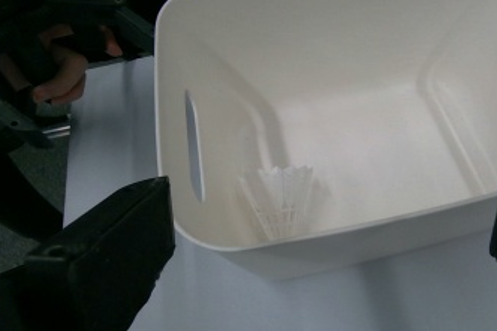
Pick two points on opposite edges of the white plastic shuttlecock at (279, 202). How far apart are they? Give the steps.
Actual span ~ 5.0 cm
Edges: (249, 202), (306, 202)
Span in the image = 306 - 249 = 57 px
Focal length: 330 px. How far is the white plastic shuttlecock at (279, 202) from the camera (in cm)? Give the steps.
Depth = focal length * actual span / span in the image = 330 * 5.0 / 57 = 28.9 cm
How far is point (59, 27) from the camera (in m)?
0.259
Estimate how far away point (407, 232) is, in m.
0.175
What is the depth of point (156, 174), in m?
0.319
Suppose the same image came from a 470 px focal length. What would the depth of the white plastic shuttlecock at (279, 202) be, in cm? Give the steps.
Depth = focal length * actual span / span in the image = 470 * 5.0 / 57 = 41.2 cm
